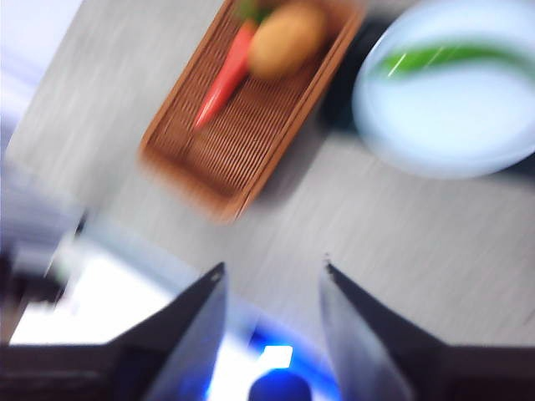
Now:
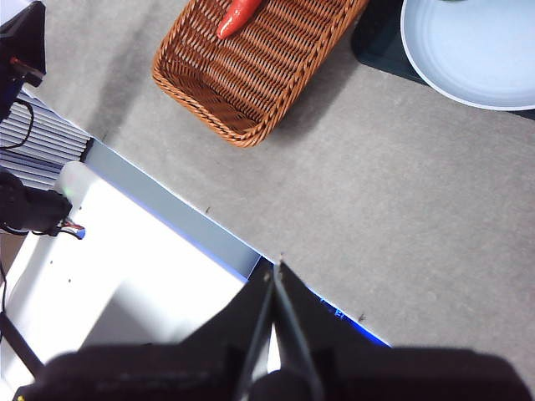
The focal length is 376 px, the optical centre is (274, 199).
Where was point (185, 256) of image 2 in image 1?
hidden
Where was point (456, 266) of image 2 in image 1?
[442, 324]
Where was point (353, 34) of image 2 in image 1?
[318, 113]
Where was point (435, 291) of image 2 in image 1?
hidden
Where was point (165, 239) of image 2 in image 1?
hidden
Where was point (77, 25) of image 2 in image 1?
[65, 124]
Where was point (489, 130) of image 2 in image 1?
[450, 189]
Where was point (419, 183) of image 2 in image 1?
[394, 244]
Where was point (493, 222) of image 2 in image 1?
[469, 276]
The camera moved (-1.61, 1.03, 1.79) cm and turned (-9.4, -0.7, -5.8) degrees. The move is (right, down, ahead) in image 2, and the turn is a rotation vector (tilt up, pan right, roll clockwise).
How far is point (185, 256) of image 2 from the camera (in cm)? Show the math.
Match in image 1: hidden, so can't triangulate
Estimated depth ≈ 48.8 cm
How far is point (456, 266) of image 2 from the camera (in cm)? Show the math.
Match in image 1: (442, 324)
Lens distortion: small
Without the rotation = (442, 324) rotated by (9.4, 0.7, 5.8) degrees = (430, 275)
Shift in x = 430 − 456 = -26 px
Pixels from centre = 430 − 274 = 156 px
Depth = (focal length × move right − pixels from centre × move ahead) / shift = (376 × (-1.61) − 156 × 1.79) / (-26) = (-605.36 − 279.24) / (-26) = -884.6 / (-26) = 34.0 cm
